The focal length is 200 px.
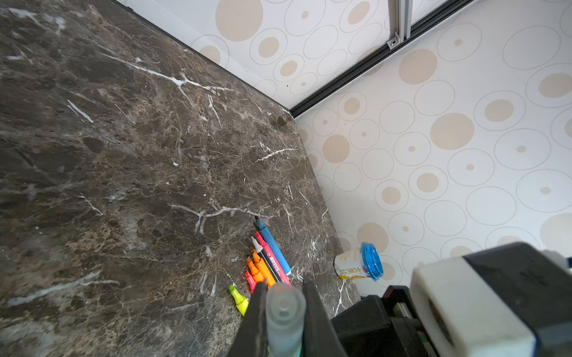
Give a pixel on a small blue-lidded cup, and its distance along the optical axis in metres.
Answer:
(359, 262), 0.538 metres

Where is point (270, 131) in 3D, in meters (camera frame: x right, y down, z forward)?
(-0.037, -0.127, 0.574)

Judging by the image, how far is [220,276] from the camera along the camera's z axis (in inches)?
10.68

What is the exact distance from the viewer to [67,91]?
8.07 inches

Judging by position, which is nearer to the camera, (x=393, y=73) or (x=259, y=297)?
(x=259, y=297)

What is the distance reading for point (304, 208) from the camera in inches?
22.15

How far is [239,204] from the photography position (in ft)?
1.166

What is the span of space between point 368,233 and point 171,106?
0.702 meters

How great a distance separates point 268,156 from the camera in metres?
0.506

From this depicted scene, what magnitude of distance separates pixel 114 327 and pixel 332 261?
518 millimetres

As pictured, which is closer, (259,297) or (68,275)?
(259,297)

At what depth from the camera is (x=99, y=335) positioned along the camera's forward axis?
161mm

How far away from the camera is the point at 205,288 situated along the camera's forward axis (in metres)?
0.248

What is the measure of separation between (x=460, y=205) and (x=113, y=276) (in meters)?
0.806

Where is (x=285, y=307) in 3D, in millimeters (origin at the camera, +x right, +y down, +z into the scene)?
(1, 45, 74)

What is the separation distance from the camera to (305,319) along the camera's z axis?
0.068 meters

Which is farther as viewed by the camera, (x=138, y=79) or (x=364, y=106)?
(x=364, y=106)

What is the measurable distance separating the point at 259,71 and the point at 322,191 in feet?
1.538
